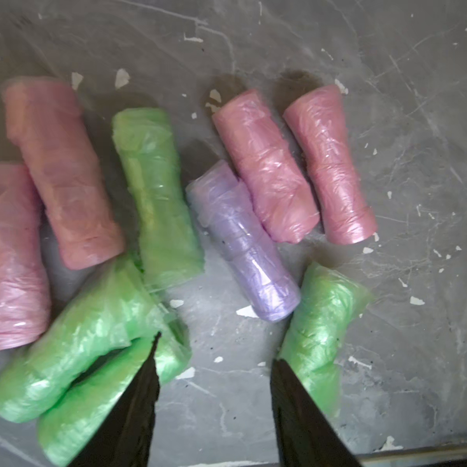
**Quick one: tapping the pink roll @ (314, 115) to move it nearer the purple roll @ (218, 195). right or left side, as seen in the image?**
Right.

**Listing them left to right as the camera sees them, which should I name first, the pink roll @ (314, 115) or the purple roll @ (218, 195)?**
The purple roll.

